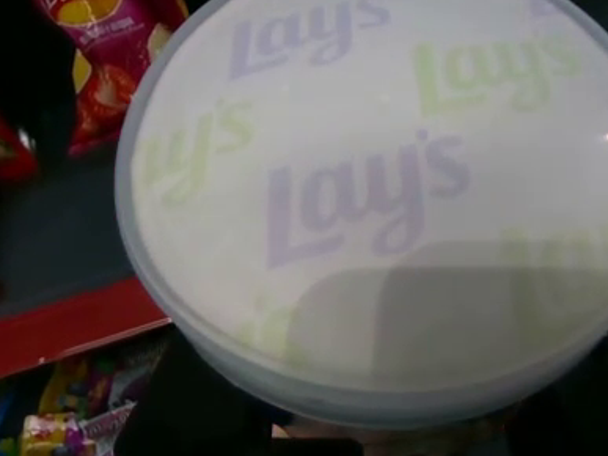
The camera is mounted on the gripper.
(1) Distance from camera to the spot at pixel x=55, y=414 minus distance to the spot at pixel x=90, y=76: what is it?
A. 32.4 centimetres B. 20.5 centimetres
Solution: A
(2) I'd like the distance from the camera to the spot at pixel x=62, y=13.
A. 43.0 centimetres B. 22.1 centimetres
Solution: A
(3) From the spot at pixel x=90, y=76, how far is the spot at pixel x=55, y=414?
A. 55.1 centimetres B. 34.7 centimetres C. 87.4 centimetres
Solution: A
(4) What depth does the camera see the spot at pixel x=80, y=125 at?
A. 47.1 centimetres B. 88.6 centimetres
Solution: A
